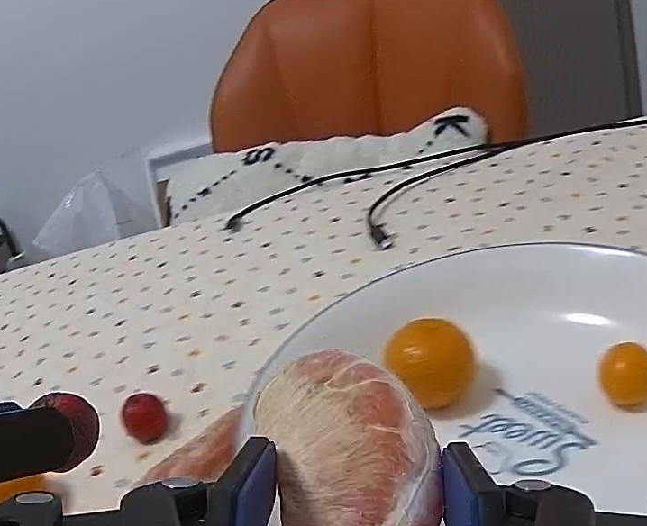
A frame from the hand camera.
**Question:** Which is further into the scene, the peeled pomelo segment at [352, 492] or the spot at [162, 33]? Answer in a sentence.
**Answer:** The spot at [162, 33] lies farther out.

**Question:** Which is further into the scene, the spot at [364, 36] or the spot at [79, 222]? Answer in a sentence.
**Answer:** The spot at [79, 222] lies farther out.

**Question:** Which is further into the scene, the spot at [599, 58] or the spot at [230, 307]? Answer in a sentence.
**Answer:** The spot at [599, 58] lies farther out.

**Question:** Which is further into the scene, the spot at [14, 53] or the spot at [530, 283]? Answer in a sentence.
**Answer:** The spot at [14, 53] lies farther out.

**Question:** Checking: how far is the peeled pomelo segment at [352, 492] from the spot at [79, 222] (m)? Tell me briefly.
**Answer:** Just about 1.67 m.

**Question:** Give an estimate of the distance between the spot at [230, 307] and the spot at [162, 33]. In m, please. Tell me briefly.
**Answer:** Best guess: 1.47 m.

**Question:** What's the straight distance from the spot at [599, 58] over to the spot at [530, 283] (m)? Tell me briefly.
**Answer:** Just about 1.63 m.

